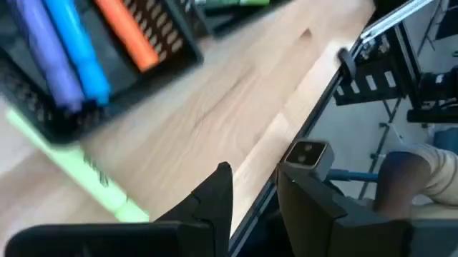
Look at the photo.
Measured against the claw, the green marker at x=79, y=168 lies left.
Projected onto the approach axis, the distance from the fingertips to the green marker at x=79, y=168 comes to 3.0cm.
